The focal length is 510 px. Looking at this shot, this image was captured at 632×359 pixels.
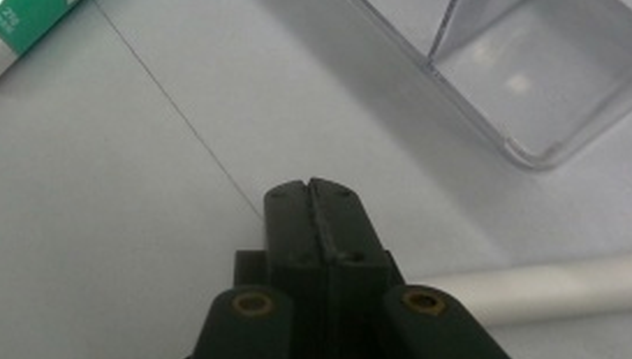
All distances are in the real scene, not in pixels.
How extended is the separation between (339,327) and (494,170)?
0.082 metres

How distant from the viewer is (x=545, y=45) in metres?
0.153

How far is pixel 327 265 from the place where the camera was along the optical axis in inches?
2.97

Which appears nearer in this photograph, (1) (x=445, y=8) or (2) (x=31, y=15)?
(2) (x=31, y=15)

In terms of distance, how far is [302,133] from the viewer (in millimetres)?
142

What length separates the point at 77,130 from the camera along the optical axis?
14.0cm

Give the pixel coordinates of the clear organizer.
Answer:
(515, 22)

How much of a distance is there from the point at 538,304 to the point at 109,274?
4.14 inches

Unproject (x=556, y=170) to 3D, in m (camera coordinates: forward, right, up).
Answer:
(0.140, 0.063, 0.002)

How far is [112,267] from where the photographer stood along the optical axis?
0.128m

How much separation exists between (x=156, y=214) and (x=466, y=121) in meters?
0.089

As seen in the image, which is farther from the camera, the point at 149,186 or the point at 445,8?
the point at 445,8

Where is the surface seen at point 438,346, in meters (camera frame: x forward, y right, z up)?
(0.062, 0.015, -0.020)

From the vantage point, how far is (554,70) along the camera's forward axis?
0.493 ft

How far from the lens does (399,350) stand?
64mm

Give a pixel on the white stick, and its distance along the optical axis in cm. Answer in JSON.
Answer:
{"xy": [607, 279], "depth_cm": 12.1}

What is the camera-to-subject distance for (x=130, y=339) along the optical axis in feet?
0.400

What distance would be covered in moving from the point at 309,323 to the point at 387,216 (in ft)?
0.210
